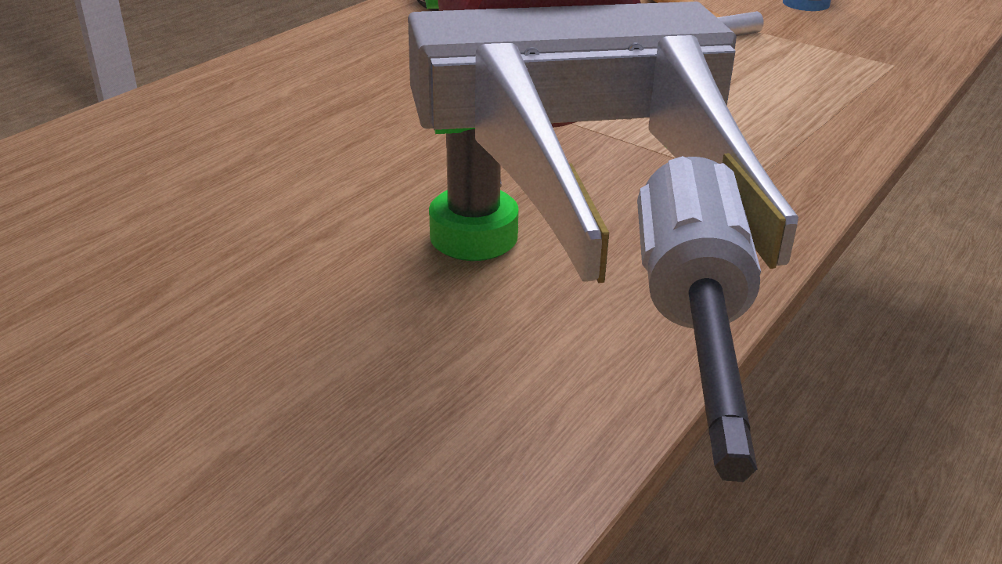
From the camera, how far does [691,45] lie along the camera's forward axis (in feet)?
0.98

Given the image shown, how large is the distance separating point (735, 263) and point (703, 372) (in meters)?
0.03

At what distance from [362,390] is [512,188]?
0.31 m

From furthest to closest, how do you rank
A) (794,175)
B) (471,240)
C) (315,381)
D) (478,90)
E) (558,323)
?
(794,175) > (471,240) > (558,323) > (315,381) > (478,90)

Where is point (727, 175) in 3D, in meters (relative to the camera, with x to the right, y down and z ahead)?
(0.055, -0.026, 0.233)

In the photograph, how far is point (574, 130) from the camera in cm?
101.1

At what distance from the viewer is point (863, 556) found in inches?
64.93

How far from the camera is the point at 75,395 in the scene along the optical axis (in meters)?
0.66

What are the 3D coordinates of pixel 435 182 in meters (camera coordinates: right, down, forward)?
(-0.062, -0.095, 0.913)

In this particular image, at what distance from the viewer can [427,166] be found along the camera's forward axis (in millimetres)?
940

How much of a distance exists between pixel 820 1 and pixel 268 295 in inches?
36.95

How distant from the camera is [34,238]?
821mm

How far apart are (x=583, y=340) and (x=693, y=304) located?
511 mm

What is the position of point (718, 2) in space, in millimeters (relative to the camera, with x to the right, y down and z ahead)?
(308, -395, 1363)

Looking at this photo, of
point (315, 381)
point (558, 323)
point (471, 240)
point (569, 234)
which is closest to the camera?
point (569, 234)

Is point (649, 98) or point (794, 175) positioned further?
point (794, 175)

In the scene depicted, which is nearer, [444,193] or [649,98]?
[649,98]

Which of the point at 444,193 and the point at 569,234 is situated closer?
the point at 569,234

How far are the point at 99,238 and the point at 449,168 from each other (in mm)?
310

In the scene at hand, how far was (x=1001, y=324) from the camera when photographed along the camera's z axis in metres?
2.21

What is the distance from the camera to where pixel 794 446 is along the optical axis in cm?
187.1

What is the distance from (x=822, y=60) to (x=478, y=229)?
0.62 m

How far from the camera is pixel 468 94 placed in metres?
0.30
